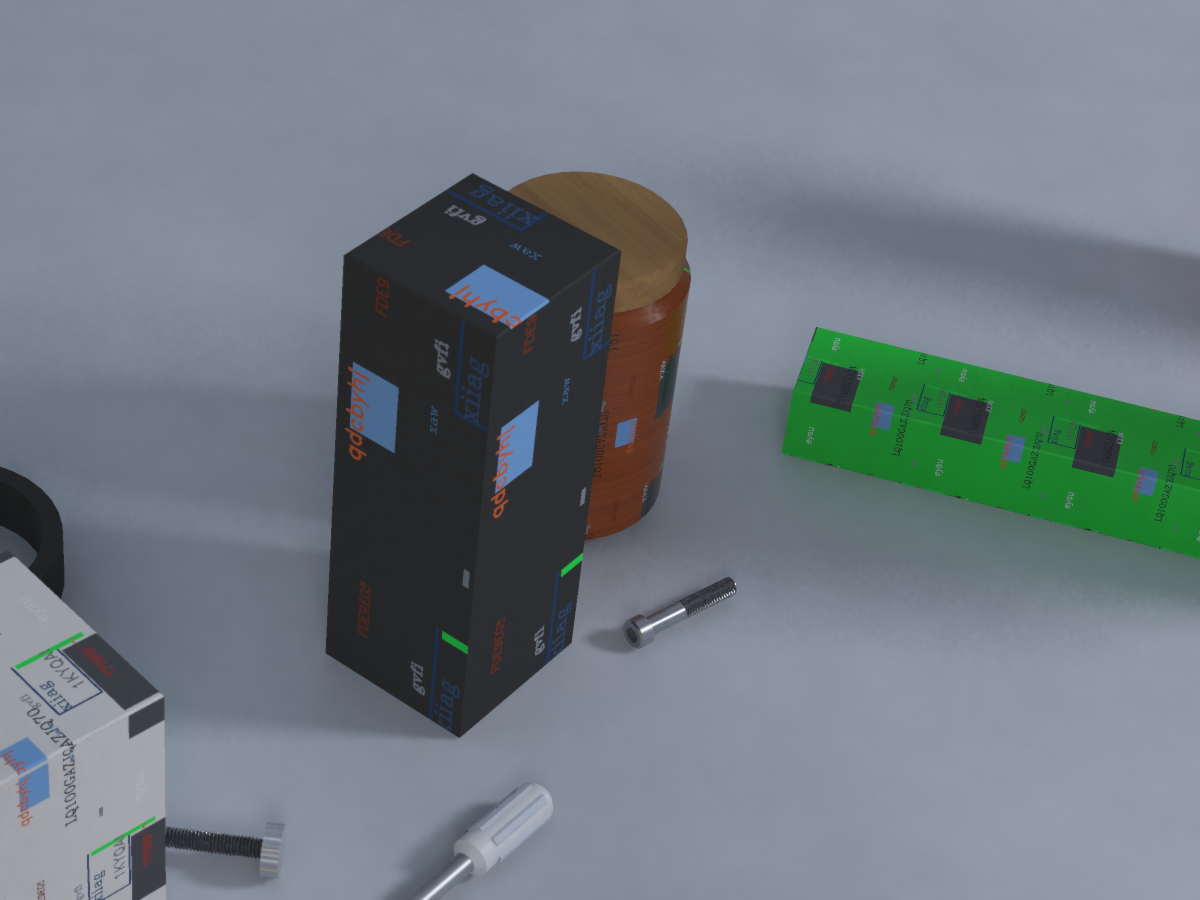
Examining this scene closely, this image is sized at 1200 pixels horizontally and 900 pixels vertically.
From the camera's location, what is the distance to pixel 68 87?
132.1 cm

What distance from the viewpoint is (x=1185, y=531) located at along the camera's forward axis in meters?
1.125

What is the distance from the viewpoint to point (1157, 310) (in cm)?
126.7

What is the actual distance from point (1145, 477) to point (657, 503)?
0.202 meters

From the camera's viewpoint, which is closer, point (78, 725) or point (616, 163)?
point (78, 725)

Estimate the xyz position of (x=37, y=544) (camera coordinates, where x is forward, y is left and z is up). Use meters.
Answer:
(1.062, 0.222, -0.037)

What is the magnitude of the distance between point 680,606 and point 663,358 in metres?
0.098

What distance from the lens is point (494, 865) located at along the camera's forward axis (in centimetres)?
96.6

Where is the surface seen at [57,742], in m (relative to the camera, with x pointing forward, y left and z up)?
(0.819, 0.165, -0.089)

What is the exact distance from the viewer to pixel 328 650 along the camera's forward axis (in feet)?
3.399

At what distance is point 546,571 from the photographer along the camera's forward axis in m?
1.006

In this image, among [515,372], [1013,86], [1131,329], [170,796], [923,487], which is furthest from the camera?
[1013,86]

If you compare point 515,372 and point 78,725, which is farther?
point 515,372

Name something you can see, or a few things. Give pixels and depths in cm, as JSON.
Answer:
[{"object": "bolt", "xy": [235, 845], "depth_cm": 94.6}]

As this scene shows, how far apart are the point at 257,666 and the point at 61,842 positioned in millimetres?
196

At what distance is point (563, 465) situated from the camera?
0.976m

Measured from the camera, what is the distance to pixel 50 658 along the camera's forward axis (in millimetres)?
846

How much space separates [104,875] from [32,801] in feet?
0.191
